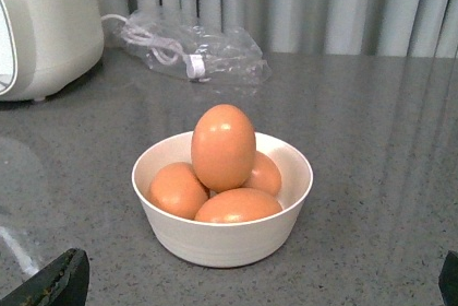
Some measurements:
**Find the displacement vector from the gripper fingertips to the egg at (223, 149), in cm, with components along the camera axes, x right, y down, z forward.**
(-0.7, -3.3, 16.3)

